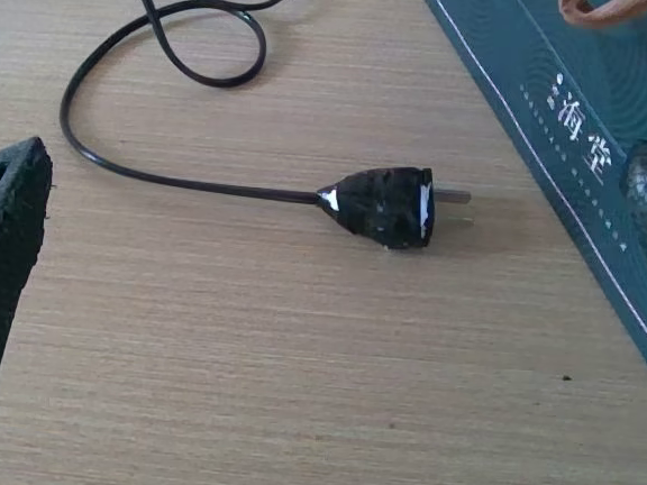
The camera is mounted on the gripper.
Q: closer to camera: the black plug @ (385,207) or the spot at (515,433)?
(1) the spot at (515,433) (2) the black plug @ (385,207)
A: 1
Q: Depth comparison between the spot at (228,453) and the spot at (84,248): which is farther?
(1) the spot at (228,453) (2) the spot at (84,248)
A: 2
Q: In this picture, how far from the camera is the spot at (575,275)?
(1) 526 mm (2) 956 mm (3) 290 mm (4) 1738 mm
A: 3
